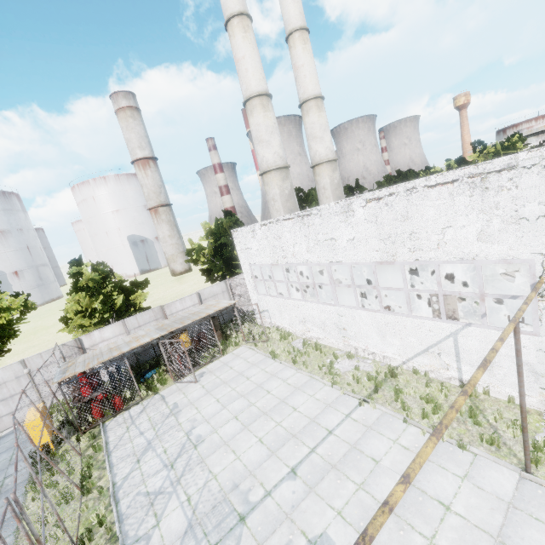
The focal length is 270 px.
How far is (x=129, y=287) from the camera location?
2280 centimetres

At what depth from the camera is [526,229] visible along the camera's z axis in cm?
774

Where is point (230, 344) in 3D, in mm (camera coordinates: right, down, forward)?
(-3004, 5129, 19422)

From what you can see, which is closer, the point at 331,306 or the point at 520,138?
the point at 331,306

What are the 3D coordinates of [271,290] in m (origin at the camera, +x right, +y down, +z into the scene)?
(-0.11, 1.57, 23.30)

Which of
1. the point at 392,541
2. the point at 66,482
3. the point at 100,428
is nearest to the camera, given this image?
the point at 392,541

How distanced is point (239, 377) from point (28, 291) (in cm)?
9400

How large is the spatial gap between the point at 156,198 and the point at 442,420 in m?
68.9

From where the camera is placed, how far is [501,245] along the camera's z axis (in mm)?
8297

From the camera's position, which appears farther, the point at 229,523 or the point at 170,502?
the point at 170,502

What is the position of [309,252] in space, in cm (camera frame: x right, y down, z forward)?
(205, -111, 1506)

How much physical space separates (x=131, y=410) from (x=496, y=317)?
20.5m

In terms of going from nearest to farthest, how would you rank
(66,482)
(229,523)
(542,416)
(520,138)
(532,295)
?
(532,295) < (229,523) < (542,416) < (66,482) < (520,138)

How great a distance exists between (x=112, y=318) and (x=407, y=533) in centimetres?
2277

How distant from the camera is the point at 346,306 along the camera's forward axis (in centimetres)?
1426

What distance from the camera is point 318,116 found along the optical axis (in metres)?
27.6

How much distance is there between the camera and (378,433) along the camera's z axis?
968cm

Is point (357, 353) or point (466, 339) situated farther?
point (357, 353)

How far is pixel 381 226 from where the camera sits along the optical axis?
11.2 meters

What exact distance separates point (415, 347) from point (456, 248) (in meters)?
4.73

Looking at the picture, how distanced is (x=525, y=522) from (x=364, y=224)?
9.77m

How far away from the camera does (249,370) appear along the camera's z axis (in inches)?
628

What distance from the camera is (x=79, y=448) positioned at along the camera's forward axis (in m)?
13.0
